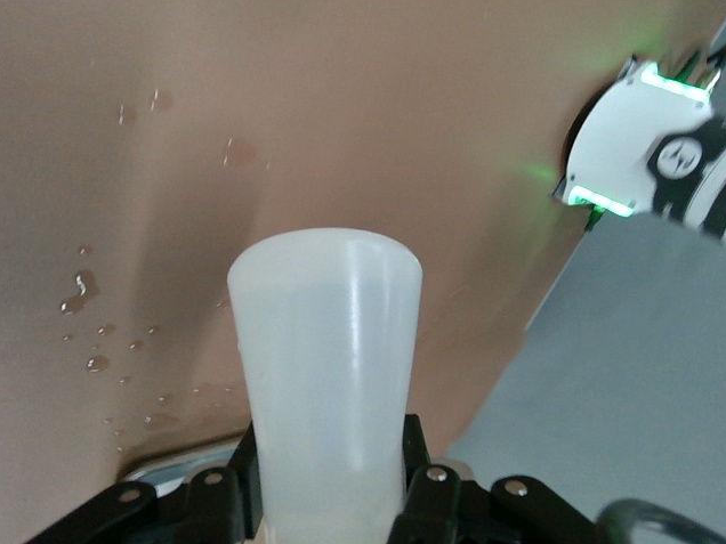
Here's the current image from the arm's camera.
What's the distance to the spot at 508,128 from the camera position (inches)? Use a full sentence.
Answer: The range from the camera to the spot at 508,128 is 17.9 inches.
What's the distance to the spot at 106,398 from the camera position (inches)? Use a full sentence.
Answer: The range from the camera to the spot at 106,398 is 13.7 inches.
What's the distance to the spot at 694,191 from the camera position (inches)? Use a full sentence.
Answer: The range from the camera to the spot at 694,191 is 17.8 inches.
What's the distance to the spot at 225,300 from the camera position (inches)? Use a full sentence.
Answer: The range from the camera to the spot at 225,300 is 14.3 inches.
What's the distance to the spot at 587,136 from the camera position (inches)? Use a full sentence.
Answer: The range from the camera to the spot at 587,136 is 20.5 inches.
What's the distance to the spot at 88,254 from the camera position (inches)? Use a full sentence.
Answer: The range from the camera to the spot at 88,254 is 10.9 inches.
